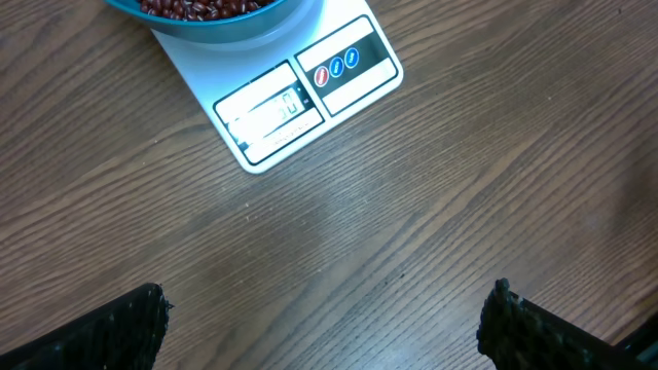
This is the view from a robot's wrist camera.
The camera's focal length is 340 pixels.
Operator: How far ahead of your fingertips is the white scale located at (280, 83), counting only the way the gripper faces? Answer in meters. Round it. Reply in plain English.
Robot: Depth-wise, along the approach, the white scale located at (280, 83) lies in front of the fingers by 0.19 meters.
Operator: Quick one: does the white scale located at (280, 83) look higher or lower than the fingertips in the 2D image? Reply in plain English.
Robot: The white scale located at (280, 83) is higher in the 2D image.
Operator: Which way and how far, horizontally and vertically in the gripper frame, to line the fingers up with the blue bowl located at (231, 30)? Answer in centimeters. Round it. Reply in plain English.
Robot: To line the gripper up with the blue bowl located at (231, 30) in its own frame, it should move 6 centimeters left and 7 centimeters up.
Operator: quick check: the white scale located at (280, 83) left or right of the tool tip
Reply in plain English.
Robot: To center on the white scale located at (280, 83), the arm must translate left.
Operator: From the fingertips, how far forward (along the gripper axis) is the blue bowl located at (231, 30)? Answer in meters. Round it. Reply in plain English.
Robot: Projected onto the approach axis, the distance from the fingertips to the blue bowl located at (231, 30) comes to 0.15 meters.
